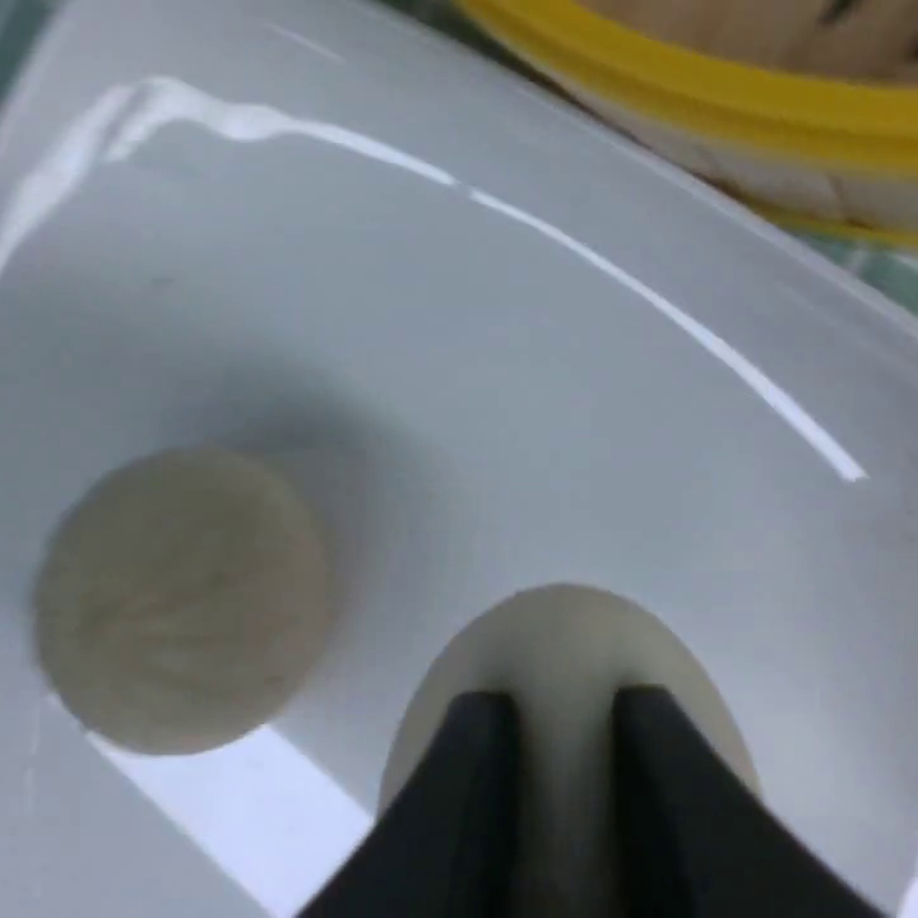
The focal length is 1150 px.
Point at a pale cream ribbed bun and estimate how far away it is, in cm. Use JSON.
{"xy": [185, 571], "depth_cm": 20.3}
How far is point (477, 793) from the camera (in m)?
0.09
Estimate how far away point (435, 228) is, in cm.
23.1
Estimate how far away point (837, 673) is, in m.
0.20
